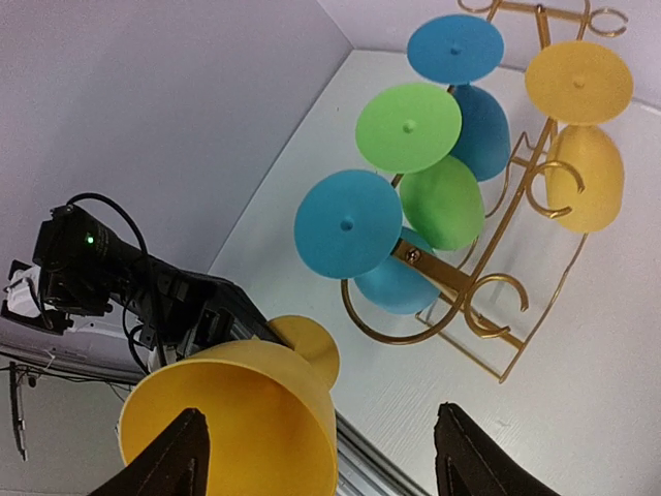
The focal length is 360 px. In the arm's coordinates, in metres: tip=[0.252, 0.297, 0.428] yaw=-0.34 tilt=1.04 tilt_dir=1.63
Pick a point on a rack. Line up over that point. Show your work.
Rack: pixel (485, 311)
Spot straight below the gripper: (496, 399)
Offset right in the image ≈ 0.002 m
Offset up in the image ≈ 0.127 m
Image right, in the arm's axes = (cos(yaw), sin(yaw)) = (cos(-0.34), sin(-0.34)) = (0.943, -0.333)
Image up, in the arm's axes = (-sin(yaw), cos(yaw)) = (0.333, 0.943)
Move = offset right × image right + offset up × image up = 0.002 × (0.943, -0.333) + 0.127 × (0.333, 0.943) = (0.044, 0.119) m
Target = tip + move = (0.252, 0.297) + (0.044, 0.119) = (0.296, 0.416) m
Length of the move = √(0.044² + 0.119²) = 0.127 m
Lined up before moving (within 0.02 m)? 0.127 ≥ 0.02, so no
